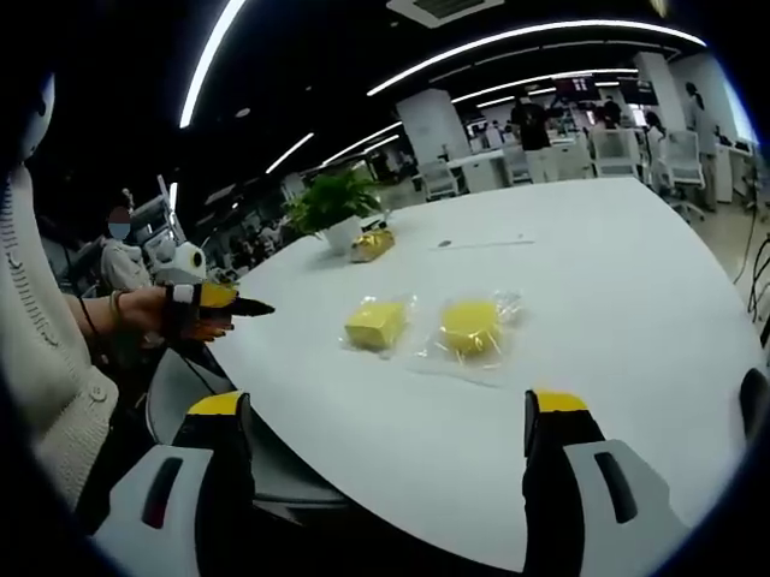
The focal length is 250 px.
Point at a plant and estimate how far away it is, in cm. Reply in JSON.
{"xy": [335, 207], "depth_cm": 89.7}
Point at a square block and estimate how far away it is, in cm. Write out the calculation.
Location: (375, 323)
Opposite edges: (345, 326), (404, 326)
Size in pixels = 404 - 345 = 59 px
Real size ≈ 9.9 cm
Distance from the camera = focal length * real size / size in pixels = 250 * 9.9 / 59 = 41.9 cm
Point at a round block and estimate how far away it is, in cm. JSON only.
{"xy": [469, 326], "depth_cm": 30.9}
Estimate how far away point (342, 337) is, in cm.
47.9
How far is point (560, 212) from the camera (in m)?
0.578
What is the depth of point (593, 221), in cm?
45.6
